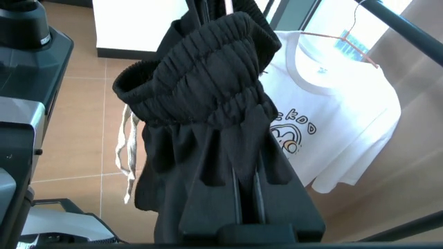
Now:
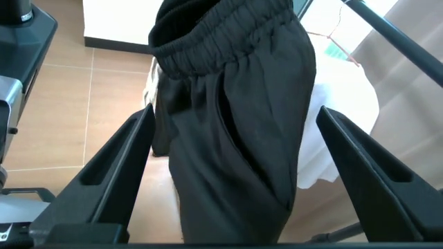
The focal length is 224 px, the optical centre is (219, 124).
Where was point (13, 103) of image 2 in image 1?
[37, 126]
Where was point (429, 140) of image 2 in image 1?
out of view
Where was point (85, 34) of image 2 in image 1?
[97, 45]
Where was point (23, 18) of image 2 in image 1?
[43, 41]
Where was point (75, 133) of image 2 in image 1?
[92, 142]
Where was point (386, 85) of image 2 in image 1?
[407, 84]
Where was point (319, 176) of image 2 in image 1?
[339, 180]
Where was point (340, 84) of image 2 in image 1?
[357, 86]
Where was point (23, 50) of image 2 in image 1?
[43, 73]
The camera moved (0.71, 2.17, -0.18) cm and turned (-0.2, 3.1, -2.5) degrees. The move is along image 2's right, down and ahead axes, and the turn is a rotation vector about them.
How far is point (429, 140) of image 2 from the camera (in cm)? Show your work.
Match in image 1: out of view, so can't triangulate
Depth ≈ 54.5 cm
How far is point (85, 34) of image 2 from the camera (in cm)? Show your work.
Match in image 1: (97, 45)
Lens distortion: small
Corrected for the turn = (97, 45) rotated by (0.2, -3.1, 2.5) degrees = (84, 36)
Disparity in y = 36 - 34 = 2 px, too small to triangulate
Depth ≈ 178.7 cm
